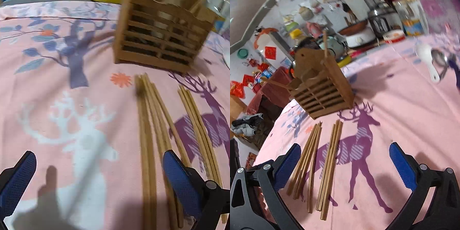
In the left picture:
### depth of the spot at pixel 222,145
I'd estimate 196mm.

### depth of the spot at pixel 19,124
I'd estimate 139mm.

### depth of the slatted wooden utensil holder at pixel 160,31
I'd estimate 201mm.

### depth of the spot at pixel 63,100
I'd estimate 170mm.

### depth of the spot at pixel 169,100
I'd estimate 219mm.

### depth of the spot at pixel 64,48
I'd estimate 219mm.

